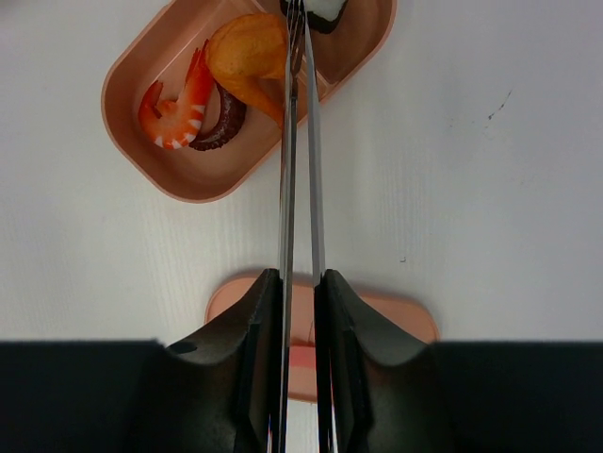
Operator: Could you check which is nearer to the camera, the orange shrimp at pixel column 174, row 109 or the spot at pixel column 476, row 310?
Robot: orange shrimp at pixel column 174, row 109
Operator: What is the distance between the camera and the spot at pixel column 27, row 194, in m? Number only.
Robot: 0.277
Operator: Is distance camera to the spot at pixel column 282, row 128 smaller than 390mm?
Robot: yes
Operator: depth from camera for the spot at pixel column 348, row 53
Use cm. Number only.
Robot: 24.7
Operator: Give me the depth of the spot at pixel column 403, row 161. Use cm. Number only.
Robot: 26.8
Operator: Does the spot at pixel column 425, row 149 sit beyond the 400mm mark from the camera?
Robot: no
